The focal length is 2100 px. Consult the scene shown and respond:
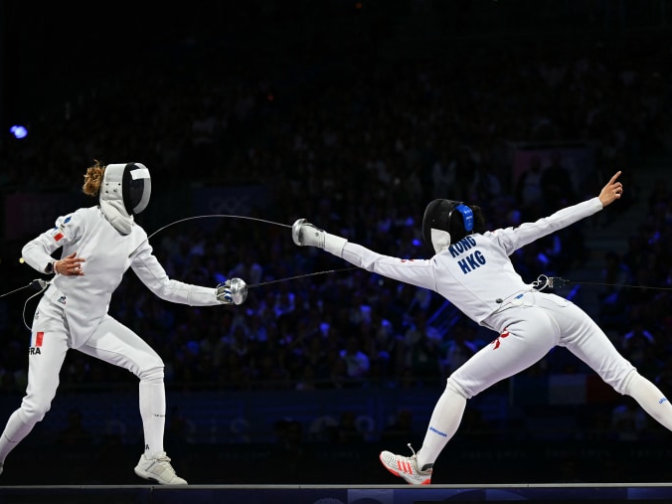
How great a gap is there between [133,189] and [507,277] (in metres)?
1.93

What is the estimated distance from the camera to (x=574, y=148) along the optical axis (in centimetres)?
1996

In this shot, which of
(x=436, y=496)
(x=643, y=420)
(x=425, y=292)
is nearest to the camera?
(x=436, y=496)

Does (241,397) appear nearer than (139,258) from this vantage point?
No

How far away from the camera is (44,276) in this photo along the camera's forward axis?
1951cm

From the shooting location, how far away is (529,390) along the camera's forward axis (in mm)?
15652

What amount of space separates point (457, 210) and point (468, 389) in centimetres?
93

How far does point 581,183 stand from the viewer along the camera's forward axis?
1981 cm

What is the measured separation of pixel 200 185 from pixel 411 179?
2368mm

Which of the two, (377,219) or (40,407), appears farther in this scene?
(377,219)

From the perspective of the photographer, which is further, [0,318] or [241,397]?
[0,318]

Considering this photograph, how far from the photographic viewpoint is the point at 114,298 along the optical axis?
20.1 metres

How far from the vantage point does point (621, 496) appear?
8.22 meters

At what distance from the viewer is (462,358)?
54.6 ft

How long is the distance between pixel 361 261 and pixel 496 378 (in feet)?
3.11

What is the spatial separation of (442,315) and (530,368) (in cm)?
184

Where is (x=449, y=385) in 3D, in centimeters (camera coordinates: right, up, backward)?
(52, -61, -954)

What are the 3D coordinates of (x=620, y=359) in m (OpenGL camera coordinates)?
(1.28, -0.48, -9.43)

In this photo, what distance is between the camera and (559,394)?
15.6 m

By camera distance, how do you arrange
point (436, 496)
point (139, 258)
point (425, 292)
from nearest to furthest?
point (436, 496), point (139, 258), point (425, 292)

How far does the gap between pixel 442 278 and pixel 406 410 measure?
6.20 meters

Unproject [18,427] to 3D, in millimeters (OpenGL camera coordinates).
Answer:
(-1476, -817, -9754)

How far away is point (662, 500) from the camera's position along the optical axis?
324 inches
